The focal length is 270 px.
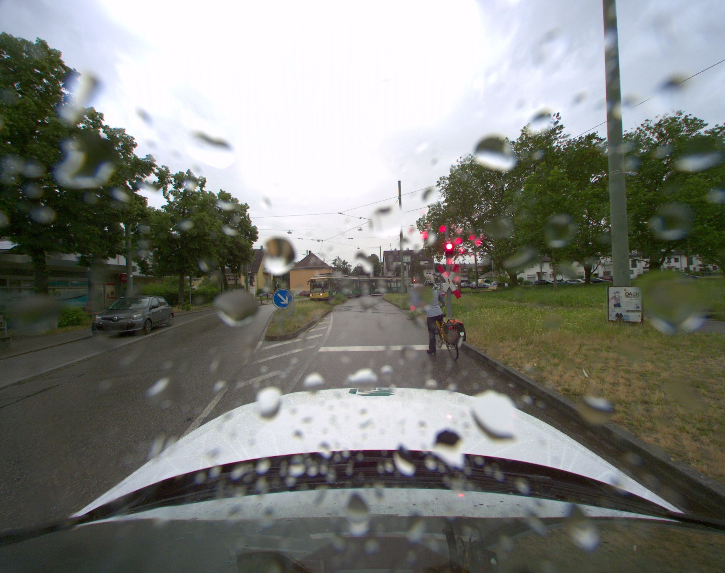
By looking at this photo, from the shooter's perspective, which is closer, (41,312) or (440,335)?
(440,335)

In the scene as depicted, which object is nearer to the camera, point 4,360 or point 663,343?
point 663,343

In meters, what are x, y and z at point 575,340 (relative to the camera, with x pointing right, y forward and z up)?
(4.48, 5.84, -1.18)

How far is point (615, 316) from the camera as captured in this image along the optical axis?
271 inches

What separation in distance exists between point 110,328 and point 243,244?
744 inches

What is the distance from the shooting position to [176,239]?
21.9 m

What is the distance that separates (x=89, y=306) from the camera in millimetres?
17253

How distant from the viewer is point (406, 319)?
11.9 metres

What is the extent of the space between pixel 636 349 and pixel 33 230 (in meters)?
21.7

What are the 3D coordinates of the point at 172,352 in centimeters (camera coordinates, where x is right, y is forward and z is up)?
(-530, 736, -181)

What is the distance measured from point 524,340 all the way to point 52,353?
1274 cm

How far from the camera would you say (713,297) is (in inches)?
436

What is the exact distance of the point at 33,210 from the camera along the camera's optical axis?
40.1ft

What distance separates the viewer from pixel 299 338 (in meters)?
8.62

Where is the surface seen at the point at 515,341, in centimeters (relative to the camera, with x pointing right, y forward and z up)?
(339, 623, -127)

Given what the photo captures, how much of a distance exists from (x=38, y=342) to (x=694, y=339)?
18.4 meters

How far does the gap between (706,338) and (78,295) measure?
104ft

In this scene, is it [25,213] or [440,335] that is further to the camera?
[25,213]

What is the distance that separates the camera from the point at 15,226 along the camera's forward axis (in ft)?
39.3

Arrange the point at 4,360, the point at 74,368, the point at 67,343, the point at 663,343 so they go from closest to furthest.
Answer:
the point at 663,343 < the point at 74,368 < the point at 4,360 < the point at 67,343

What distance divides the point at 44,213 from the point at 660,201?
45895 millimetres

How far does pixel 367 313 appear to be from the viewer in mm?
15177

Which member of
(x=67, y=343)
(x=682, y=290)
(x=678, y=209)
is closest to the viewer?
(x=67, y=343)
